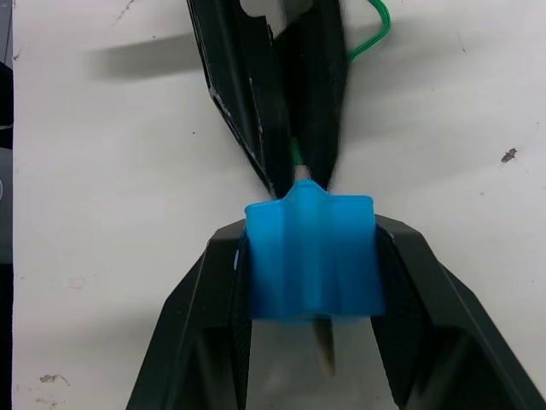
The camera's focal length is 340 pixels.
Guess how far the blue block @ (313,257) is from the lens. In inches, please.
2.8 in

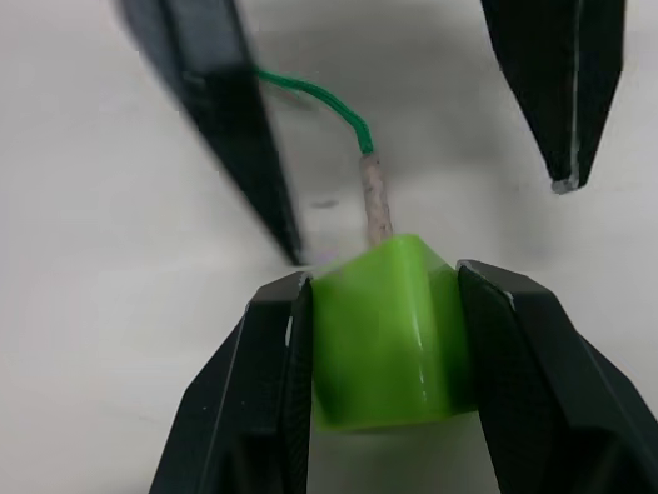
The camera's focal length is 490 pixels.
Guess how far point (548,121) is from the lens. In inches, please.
3.1 in

